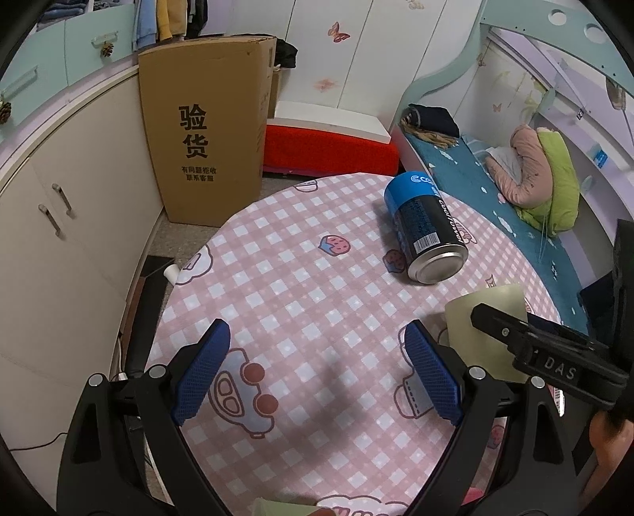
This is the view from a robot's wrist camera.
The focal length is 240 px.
which one is more distant the surface at (x=422, y=284) or the surface at (x=411, y=444)
(A) the surface at (x=422, y=284) (B) the surface at (x=411, y=444)
-> A
please estimate depth for the surface at (x=436, y=416)
(A) 4.4 in (B) 8.7 in (C) 3.1 in (D) 6.2 in
-> D
Estimate the distance between the camera and the surface at (x=139, y=299).
(A) 31.5 in (B) 51.2 in
-> A
Find the distance between the surface at (x=379, y=143) and the camera.
(A) 46.1 in (B) 31.2 in
-> A
